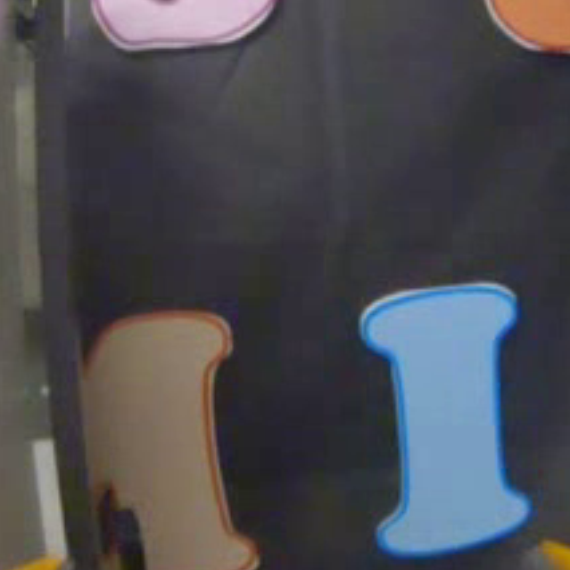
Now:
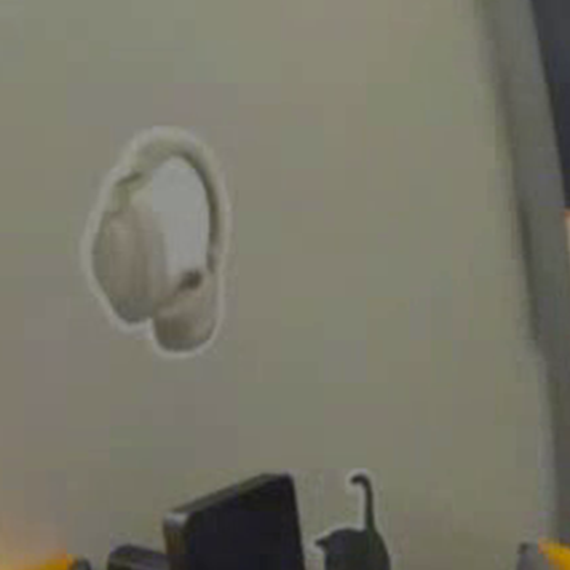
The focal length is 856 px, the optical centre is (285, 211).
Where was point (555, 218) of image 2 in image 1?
[65, 334]
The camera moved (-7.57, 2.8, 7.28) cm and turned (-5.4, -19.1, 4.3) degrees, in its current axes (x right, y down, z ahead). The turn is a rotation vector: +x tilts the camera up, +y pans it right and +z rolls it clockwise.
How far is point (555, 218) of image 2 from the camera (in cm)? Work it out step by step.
Same point in image 1: (65, 334)
Lens distortion: too large to triangulate
Estimated depth ~ 34.0 cm
